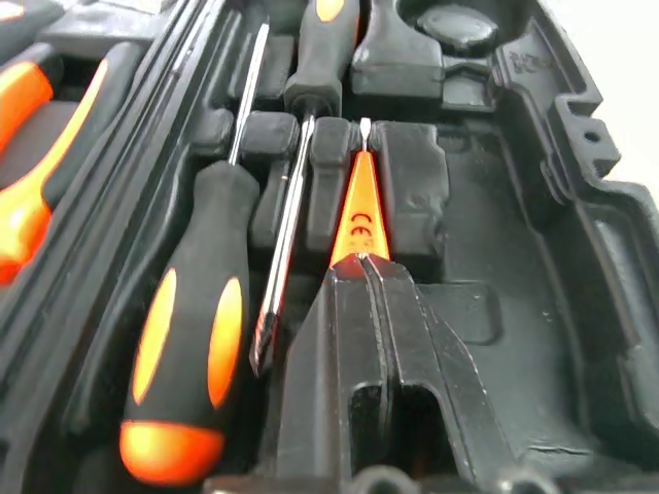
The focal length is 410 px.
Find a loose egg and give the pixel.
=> No loose egg in view
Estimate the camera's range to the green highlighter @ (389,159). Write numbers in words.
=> Can't see any green highlighter
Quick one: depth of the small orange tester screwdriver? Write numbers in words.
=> One hundred thirteen millimetres
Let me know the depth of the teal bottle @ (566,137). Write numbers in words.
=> No teal bottle visible
